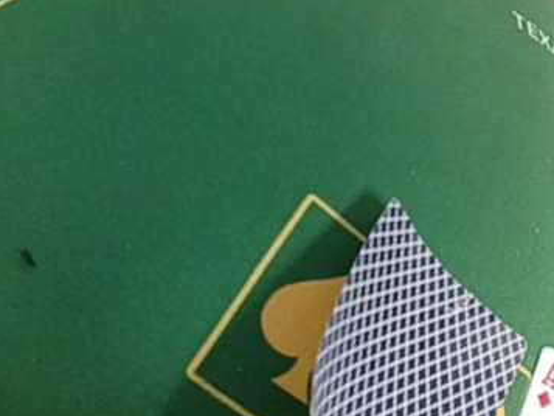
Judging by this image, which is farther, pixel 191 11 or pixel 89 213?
pixel 191 11

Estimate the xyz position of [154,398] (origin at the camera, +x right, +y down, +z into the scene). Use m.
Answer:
(-0.025, 0.038, 0.098)

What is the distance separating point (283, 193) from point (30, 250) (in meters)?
0.061

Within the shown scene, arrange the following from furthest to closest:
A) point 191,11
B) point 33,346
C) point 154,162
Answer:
1. point 191,11
2. point 154,162
3. point 33,346

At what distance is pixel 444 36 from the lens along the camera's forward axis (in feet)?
0.603

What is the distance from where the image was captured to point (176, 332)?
10.5 centimetres

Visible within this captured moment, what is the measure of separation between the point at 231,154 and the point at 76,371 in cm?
6.3

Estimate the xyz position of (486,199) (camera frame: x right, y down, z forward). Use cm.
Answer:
(6.7, -0.3, 15.8)

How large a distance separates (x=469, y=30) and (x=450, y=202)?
0.086 metres

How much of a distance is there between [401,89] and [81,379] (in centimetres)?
12.5

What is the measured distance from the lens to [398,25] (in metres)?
0.174

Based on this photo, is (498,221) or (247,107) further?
(498,221)

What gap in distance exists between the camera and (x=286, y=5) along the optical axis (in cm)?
15.6

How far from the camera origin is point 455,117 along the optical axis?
6.57 inches

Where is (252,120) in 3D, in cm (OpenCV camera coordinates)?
(-0.6, -2.3, 13.4)

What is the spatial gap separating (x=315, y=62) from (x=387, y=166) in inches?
1.48

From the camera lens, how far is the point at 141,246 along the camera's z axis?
0.110 metres

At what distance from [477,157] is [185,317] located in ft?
0.361

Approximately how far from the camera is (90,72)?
120 millimetres

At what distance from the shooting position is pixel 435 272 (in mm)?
128

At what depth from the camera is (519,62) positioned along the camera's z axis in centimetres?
20.0

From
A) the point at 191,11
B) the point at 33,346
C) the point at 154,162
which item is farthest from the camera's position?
the point at 191,11

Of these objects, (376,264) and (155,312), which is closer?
(155,312)
